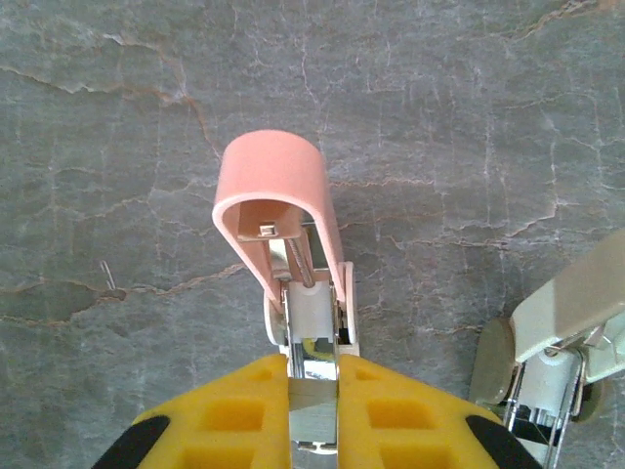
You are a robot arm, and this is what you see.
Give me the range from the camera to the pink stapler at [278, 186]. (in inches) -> About 2.7 inches.
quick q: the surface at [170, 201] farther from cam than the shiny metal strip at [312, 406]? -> Yes.
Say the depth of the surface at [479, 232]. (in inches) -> About 5.2 inches.
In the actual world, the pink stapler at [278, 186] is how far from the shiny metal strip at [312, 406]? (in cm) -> About 5.6 centimeters.
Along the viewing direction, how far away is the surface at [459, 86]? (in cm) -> About 13.2 centimeters.
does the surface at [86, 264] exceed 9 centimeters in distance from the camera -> Yes.
